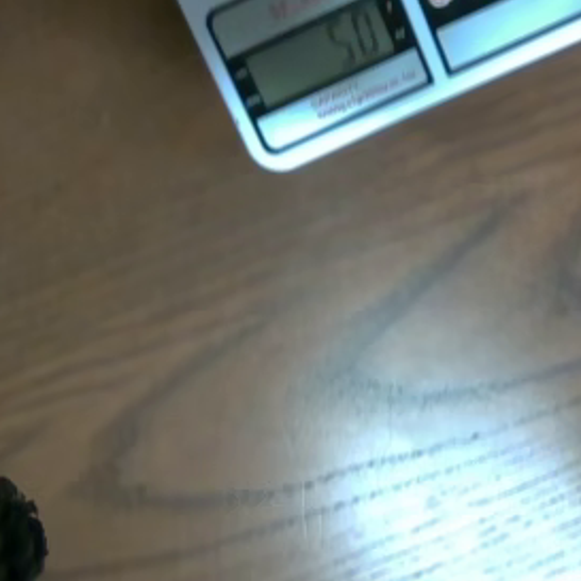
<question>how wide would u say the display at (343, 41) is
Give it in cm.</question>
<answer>In reality, the display at (343, 41) is 2 cm wide.</answer>
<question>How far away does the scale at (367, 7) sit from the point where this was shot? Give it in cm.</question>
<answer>The range from the camera to the scale at (367, 7) is 25 cm.</answer>
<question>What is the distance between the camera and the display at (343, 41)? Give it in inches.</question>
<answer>The distance from the camera to the display at (343, 41) is 10 in.</answer>
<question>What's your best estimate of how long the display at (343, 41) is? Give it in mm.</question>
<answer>Taking its longest dimension, the display at (343, 41) measures about 51 mm.</answer>
